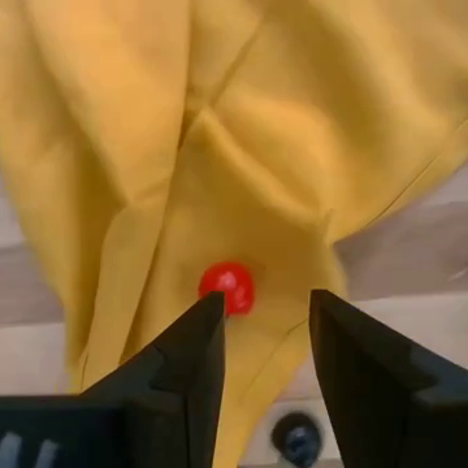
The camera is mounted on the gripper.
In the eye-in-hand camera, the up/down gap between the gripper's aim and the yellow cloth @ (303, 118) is 0.038 meters up.
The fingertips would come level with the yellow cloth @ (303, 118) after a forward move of 0.093 meters.
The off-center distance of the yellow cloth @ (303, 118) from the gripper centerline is 0.020 meters right.
